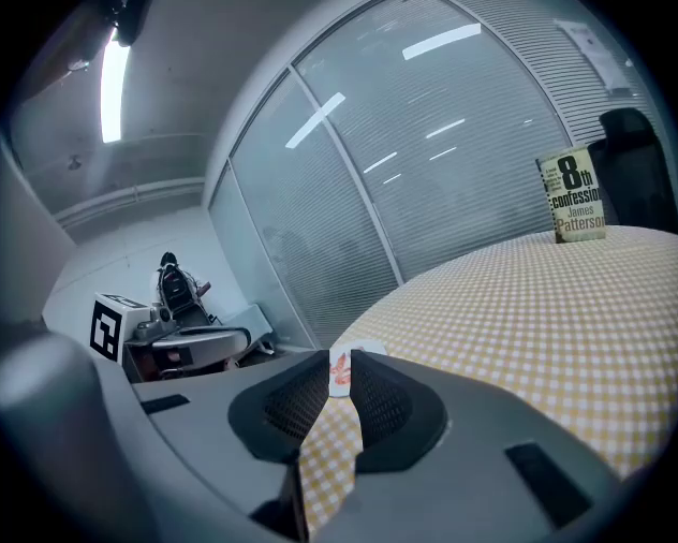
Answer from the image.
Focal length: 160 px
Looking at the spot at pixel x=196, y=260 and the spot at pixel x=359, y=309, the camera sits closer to the spot at pixel x=359, y=309.
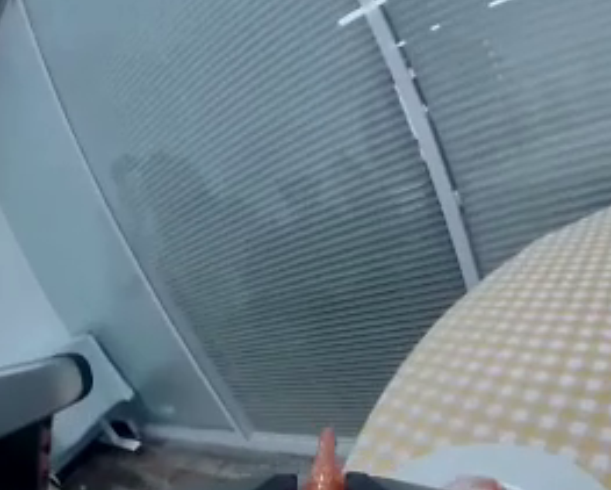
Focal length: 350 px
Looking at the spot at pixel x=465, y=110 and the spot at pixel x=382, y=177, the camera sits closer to the spot at pixel x=465, y=110.
